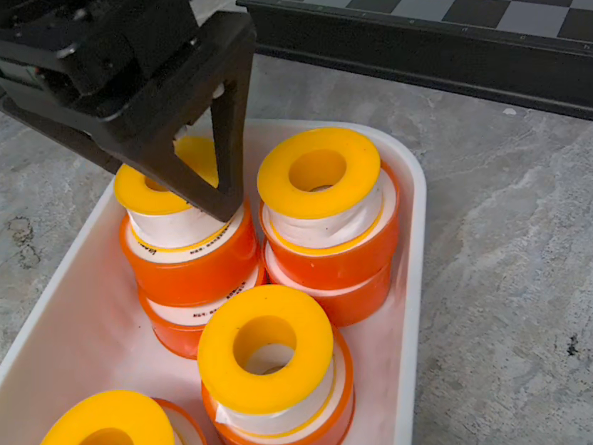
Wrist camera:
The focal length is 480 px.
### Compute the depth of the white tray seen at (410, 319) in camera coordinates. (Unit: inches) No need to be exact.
7 inches

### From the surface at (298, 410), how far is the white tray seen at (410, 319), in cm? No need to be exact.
5 centimetres

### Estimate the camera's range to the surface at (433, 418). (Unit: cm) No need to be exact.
22 centimetres

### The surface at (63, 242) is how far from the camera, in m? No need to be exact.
0.32 metres

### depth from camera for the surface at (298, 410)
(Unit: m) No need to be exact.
0.18 metres

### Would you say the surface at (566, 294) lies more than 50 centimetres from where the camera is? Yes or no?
No

